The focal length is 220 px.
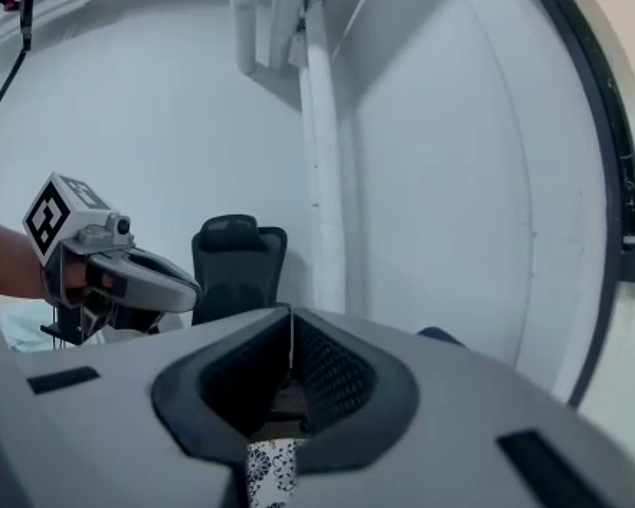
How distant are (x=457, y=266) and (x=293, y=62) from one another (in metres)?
1.401

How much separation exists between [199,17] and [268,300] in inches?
75.67

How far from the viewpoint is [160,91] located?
0.880 meters

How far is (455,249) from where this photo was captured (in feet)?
1.670

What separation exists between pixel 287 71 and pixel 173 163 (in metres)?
0.928

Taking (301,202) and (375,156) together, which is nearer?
(375,156)

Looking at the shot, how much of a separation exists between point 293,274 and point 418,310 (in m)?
0.776

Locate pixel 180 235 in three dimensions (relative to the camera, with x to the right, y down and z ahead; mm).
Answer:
(-770, -80, 1090)

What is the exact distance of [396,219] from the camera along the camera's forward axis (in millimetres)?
733

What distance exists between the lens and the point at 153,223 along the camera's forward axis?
103.5cm

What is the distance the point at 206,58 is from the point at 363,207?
1.354 meters

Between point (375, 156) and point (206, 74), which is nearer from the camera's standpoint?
point (375, 156)

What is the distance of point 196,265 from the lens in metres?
1.040

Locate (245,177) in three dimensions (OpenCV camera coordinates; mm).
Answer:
(-406, -424, 1128)

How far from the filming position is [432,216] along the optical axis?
566 millimetres

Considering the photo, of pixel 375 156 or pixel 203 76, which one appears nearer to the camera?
pixel 375 156

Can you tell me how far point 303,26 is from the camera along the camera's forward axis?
26.44 inches

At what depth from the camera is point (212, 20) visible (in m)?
0.842

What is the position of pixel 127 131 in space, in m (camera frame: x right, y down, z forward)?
(-1.149, -0.690, 0.878)

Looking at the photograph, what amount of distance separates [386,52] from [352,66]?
0.978 feet

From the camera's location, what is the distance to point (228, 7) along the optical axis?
2.763 ft
